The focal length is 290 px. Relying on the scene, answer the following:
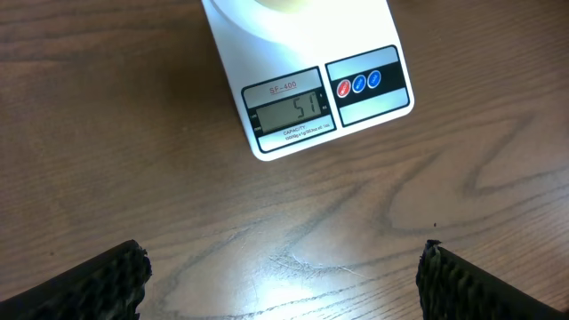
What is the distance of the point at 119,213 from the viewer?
9.16 inches

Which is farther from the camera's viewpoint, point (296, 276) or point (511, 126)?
point (511, 126)

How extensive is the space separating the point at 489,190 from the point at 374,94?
15.6 cm

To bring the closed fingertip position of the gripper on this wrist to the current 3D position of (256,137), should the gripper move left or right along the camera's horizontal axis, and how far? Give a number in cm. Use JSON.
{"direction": "left", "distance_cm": 2.3}

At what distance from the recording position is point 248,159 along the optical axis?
25.0 centimetres

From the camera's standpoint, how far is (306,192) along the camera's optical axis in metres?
0.256

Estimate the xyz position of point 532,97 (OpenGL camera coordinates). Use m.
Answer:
(0.254, 0.065, -0.294)

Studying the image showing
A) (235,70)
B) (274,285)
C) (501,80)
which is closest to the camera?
(235,70)

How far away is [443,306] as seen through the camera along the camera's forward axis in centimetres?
8.6

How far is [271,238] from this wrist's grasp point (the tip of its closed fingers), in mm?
159

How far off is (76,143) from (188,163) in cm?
8.9

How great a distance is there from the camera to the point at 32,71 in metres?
0.227

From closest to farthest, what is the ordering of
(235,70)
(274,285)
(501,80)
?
1. (235,70)
2. (274,285)
3. (501,80)

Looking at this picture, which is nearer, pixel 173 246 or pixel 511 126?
pixel 173 246

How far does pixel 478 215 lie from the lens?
281 millimetres

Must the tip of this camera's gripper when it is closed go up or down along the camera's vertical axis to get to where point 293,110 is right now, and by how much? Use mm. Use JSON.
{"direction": "up", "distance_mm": 75}

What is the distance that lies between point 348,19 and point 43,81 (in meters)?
0.253

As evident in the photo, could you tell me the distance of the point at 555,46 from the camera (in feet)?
0.986

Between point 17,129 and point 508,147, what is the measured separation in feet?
1.441

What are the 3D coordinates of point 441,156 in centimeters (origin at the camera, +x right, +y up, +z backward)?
(14.9, 0.4, -27.7)

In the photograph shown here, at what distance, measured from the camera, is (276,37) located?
22.6 centimetres

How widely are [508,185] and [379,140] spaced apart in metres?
0.146

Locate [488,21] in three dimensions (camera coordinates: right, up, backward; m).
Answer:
(0.205, 0.141, -0.289)

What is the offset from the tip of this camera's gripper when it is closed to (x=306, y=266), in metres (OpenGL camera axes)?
(0.018, -0.060, -0.159)

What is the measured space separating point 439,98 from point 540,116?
11.7 centimetres

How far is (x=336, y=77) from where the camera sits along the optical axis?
242 millimetres

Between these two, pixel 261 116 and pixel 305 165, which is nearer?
pixel 261 116
